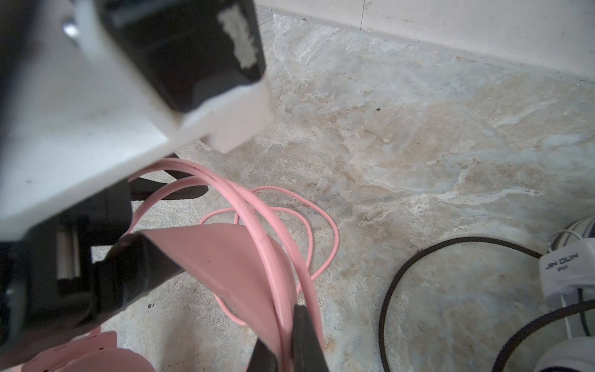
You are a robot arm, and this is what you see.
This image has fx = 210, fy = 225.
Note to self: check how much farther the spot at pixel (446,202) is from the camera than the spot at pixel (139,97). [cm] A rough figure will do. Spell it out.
Seventeen centimetres
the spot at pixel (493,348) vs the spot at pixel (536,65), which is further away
The spot at pixel (536,65)
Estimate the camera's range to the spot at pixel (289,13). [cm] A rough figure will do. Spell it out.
Forty-three centimetres
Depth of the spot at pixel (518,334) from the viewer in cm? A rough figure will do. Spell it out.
Thirteen centimetres
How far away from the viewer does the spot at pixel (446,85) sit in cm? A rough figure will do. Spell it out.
Twenty-eight centimetres
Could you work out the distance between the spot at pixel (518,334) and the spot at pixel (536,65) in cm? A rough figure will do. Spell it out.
Thirty-three centimetres
